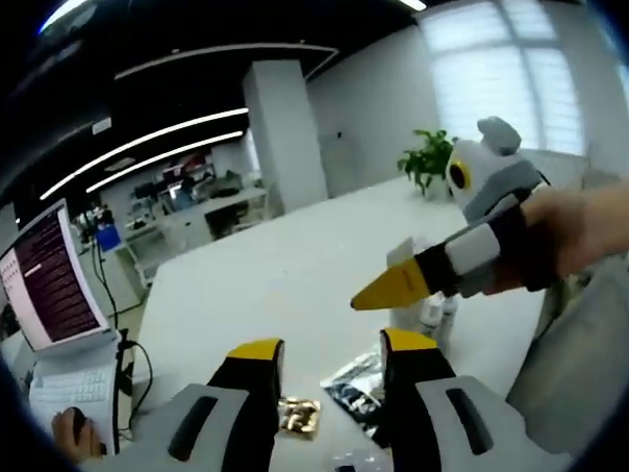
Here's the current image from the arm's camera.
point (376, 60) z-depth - 2.2 metres
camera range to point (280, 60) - 2.4 metres
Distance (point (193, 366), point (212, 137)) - 5.8 metres
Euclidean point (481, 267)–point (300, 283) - 0.5 metres
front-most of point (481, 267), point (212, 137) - point (481, 267)
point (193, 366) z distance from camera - 0.3 metres
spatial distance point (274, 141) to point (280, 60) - 1.3 metres
